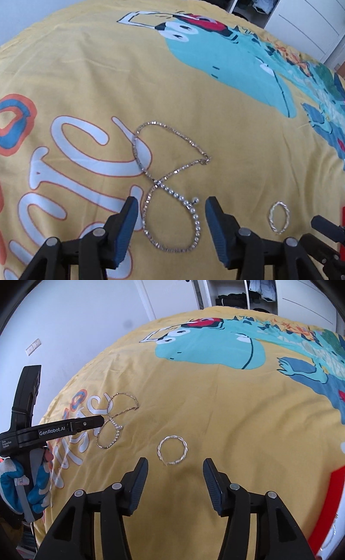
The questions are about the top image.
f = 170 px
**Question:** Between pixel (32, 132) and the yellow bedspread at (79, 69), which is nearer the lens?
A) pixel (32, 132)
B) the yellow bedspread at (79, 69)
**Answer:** A

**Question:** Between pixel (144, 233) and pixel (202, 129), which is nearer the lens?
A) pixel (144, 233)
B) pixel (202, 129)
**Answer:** A

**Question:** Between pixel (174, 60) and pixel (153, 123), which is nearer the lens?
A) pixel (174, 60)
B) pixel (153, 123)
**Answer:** B

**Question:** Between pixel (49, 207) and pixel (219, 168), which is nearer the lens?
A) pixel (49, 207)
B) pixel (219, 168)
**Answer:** A

